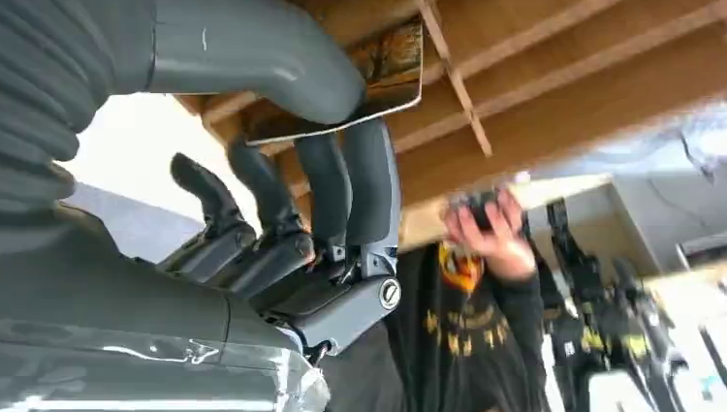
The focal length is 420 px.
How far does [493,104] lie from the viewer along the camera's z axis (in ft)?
0.544

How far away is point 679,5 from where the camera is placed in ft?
0.469

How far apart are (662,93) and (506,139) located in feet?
0.193

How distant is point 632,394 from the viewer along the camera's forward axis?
4.901 ft

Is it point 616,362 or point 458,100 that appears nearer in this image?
point 458,100

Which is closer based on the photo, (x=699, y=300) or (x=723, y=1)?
(x=723, y=1)

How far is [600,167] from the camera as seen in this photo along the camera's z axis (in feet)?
1.651

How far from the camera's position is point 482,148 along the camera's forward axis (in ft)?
0.600

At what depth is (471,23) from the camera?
0.155 metres

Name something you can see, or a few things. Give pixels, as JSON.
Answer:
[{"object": "card", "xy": [376, 75]}]

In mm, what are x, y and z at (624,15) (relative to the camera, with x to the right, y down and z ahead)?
(94, -69, 151)

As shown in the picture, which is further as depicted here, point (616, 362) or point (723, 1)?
point (616, 362)

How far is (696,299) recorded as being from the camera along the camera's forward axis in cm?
206.6

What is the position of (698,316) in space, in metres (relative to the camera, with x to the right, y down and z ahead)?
(1.687, 0.557, 2.101)

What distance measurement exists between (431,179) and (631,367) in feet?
6.280

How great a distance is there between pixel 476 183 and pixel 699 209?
2.668m

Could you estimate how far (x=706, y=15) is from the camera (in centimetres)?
14.0

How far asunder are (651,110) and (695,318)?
2.573 meters
